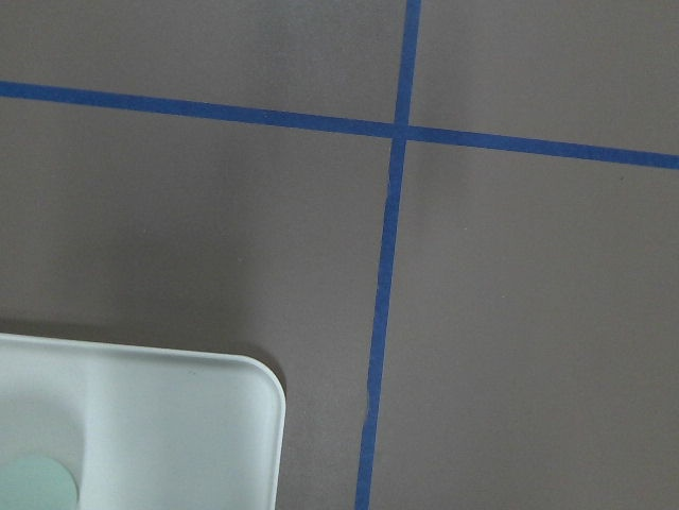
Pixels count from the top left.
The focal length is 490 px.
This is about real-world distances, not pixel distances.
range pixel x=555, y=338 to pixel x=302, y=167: 0.218m.
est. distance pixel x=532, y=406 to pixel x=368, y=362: 0.125m.
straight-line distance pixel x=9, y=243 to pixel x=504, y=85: 0.354m.
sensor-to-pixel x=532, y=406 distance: 0.356m.
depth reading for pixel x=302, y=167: 0.335m.
